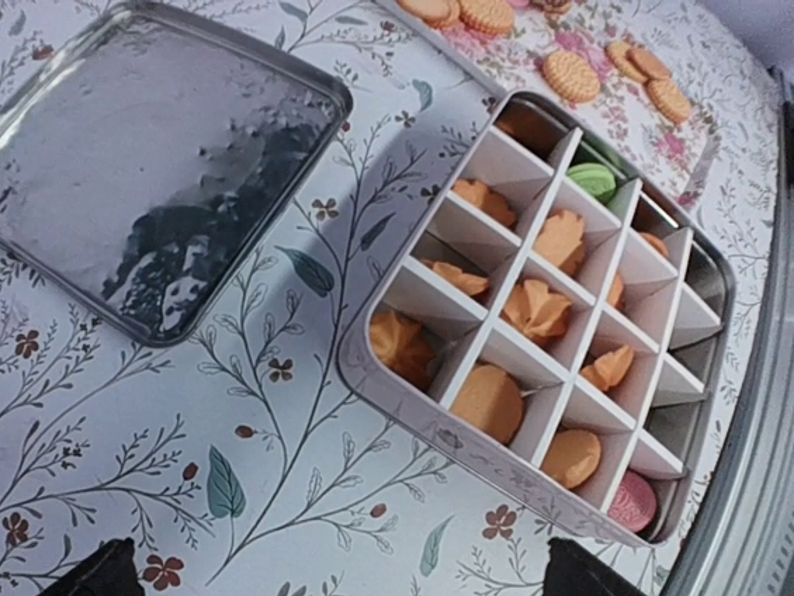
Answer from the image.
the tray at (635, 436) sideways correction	right 135 millimetres
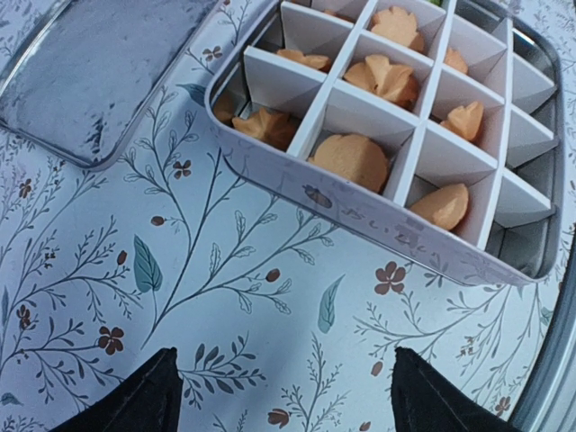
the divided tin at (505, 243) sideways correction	right 137 millimetres
